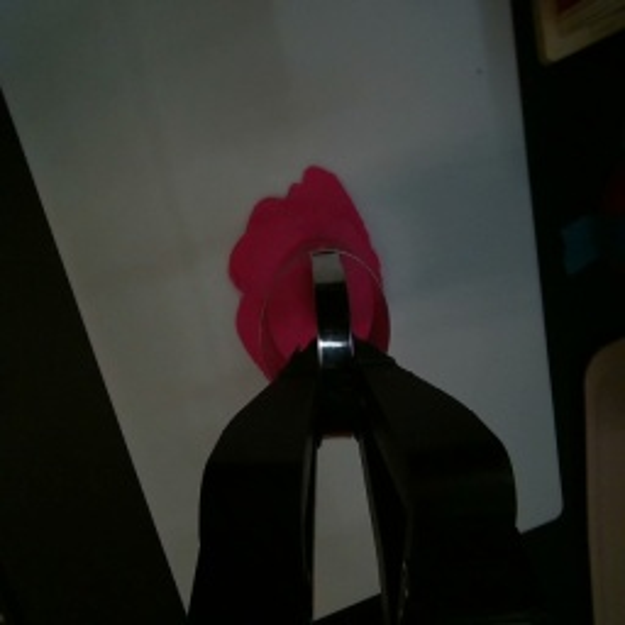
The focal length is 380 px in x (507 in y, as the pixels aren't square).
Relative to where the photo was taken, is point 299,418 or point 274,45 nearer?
point 299,418

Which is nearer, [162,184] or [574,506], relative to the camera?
[162,184]

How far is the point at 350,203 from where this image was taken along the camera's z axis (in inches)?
8.52

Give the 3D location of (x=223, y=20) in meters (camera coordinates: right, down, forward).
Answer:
(-0.045, -0.111, 0.193)

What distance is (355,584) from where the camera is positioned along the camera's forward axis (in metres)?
0.26

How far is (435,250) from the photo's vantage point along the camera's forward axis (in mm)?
228

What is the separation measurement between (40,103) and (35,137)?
0.042ft

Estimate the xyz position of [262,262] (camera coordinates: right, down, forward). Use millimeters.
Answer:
(-28, -21, 216)

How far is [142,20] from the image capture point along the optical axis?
0.19 meters

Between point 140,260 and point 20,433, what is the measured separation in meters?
0.10

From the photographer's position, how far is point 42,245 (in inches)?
7.89

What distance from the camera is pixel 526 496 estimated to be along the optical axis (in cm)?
26.9

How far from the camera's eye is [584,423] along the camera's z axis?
0.26 metres

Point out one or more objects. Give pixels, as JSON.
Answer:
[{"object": "dough", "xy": [291, 257]}]

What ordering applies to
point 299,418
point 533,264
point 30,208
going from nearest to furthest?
point 299,418, point 30,208, point 533,264

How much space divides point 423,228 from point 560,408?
0.458ft

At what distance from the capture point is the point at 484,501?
70 millimetres

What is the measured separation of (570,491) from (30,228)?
0.37 meters
